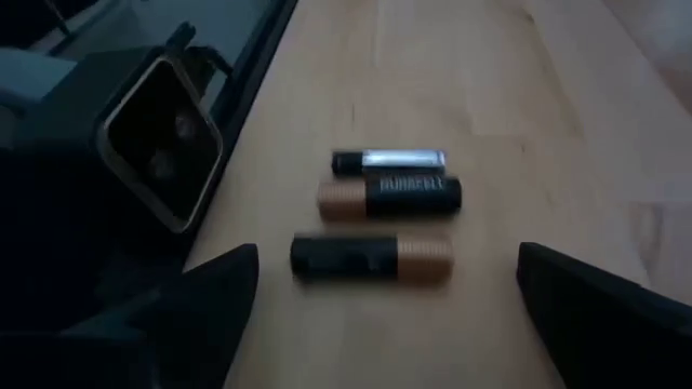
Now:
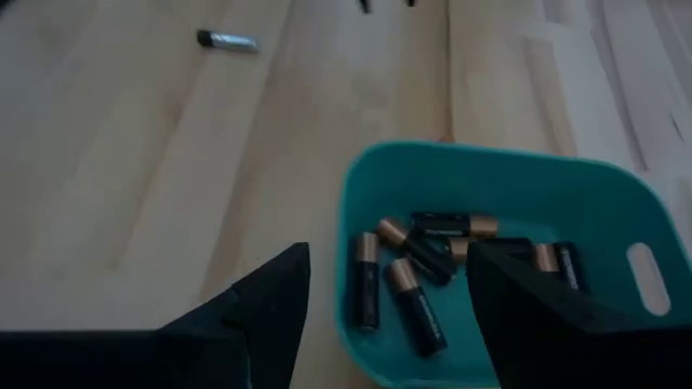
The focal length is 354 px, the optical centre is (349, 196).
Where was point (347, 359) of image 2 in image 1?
out of view
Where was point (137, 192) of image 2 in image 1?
[541, 70]
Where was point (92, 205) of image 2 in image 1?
[501, 84]
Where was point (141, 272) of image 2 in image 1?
[613, 133]
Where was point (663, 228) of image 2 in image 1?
out of view
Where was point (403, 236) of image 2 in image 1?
out of view
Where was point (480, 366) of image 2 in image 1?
out of view
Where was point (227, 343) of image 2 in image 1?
on the gripper
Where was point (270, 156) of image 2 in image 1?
[661, 29]
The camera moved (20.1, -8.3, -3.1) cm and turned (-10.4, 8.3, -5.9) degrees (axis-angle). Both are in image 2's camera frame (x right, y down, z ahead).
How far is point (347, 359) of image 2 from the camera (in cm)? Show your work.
Same point in image 1: out of view, so can't triangulate
Estimated depth ≈ 17.6 cm
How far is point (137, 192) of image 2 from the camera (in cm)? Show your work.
Same point in image 1: (541, 70)
Lens distortion: small
Without the rotation = (541, 70) rotated by (10.4, -8.3, 5.9) degrees = (506, 23)
Parallax in x = 506 − 137 = 369 px
Pixels from centre = 506 − 349 = 157 px
Depth = (focal length × move right − pixels from centre × move ahead) ÷ parallax = (354 × 20.1 − 157 × (-3.1)) ÷ 369 = (7115.4 − (-486.7)) ÷ 369 = 7602.1 ÷ 369 = 20.6 cm
